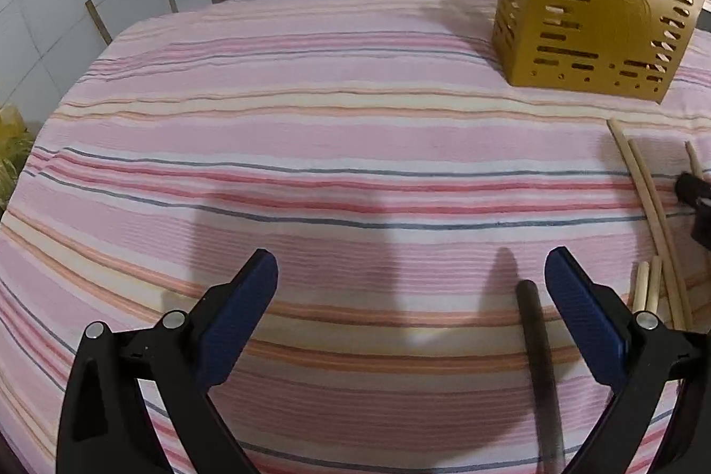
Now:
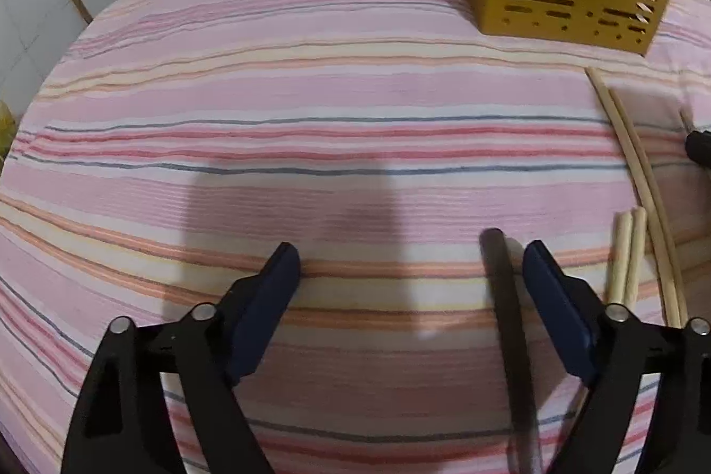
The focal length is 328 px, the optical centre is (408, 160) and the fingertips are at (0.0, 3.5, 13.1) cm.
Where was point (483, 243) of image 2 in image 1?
[518, 293]
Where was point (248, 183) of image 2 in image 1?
[284, 231]
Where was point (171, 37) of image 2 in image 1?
[199, 70]
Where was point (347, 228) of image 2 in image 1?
[379, 279]
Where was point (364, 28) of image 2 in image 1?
[399, 78]
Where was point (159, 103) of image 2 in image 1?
[189, 139]
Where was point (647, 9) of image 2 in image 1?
[665, 59]
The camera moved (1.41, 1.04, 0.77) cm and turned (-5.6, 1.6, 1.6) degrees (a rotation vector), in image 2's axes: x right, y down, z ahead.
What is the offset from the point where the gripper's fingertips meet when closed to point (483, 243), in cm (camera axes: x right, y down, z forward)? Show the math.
Same point in image 1: (518, 293)
Lens distortion: too large to triangulate
Depth ≈ 12.4 cm
Right of the camera ≈ 2.9 cm
Down from the camera ≈ 3.3 cm
From the fingertips = (right, down, depth) − fingertips = (2.9, 3.3, 12.4) − (0.0, 3.5, 13.1) = (2.9, -0.2, -0.7) cm
Would closing now pinch that exact spot? maybe
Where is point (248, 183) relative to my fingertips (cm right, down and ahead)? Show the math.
Same point in image 1: (284, 231)
Lens distortion: too large to triangulate
Depth ≈ 13.6 cm
Right of the camera ≈ -7.3 cm
Down from the camera ≈ 1.1 cm
From the fingertips = (right, down, depth) − fingertips = (-7.3, 1.1, 13.6) − (0.0, 3.5, 13.1) = (-7.3, -2.4, 0.5) cm
Would closing now pinch that exact spot? no
